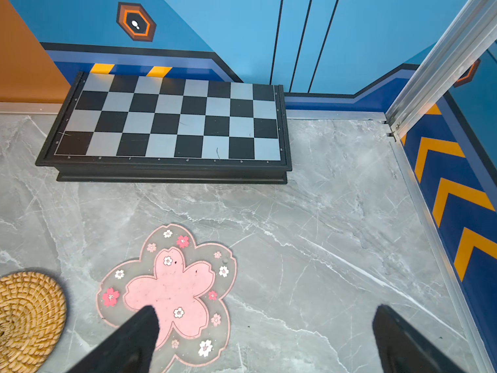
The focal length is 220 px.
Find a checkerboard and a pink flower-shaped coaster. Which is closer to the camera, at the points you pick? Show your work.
Checkerboard: pixel (133, 116), depth ≈ 31.0 cm
Pink flower-shaped coaster: pixel (179, 277), depth ≈ 26.2 cm
Compare the depths: 26.2 < 31.0
Answer: pink flower-shaped coaster
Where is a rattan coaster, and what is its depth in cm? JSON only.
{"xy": [11, 318], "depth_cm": 22.5}
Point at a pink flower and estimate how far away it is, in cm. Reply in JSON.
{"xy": [112, 295], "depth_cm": 24.6}
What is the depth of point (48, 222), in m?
0.273
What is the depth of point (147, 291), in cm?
25.2
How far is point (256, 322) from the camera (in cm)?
25.2
